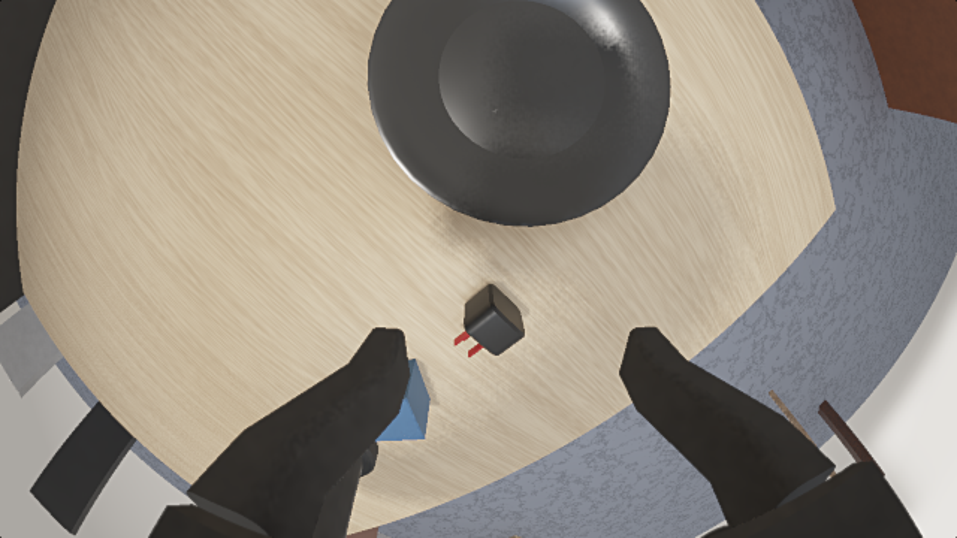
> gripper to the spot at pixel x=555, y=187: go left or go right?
Hmm, right.
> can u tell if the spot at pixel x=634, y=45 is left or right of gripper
Hmm, right.
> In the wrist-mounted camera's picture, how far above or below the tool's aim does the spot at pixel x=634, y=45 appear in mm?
117mm up in the wrist view.
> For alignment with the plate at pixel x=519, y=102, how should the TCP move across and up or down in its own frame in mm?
8mm right and 78mm up to line up with the plate.
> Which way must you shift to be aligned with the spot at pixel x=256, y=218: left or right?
Left for the spot at pixel x=256, y=218.
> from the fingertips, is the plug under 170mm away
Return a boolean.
true
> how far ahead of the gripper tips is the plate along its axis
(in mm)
Approximately 113mm.
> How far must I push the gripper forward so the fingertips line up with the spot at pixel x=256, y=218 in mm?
I'd say 113mm.
